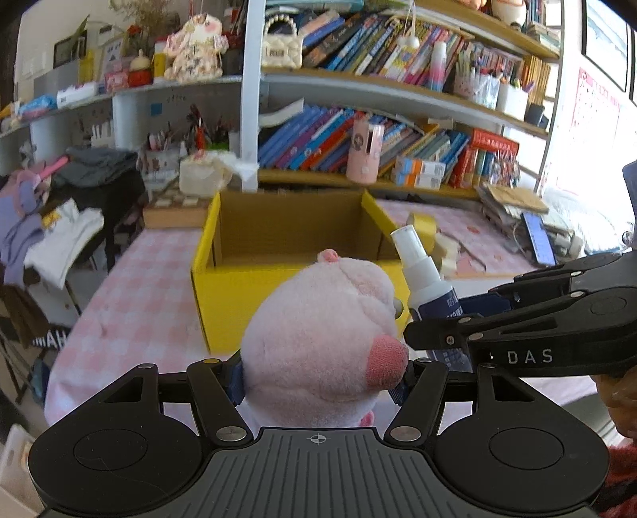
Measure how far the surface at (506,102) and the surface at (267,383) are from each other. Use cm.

Approx. 94.3 centimetres.

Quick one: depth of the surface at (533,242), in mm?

Approx. 594 millimetres.

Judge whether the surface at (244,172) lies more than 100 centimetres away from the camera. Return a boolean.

False

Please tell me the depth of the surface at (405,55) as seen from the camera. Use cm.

Approx. 63.2 centimetres.

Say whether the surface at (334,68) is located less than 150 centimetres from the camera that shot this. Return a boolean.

True

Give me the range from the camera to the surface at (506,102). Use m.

Approx. 0.630 metres.

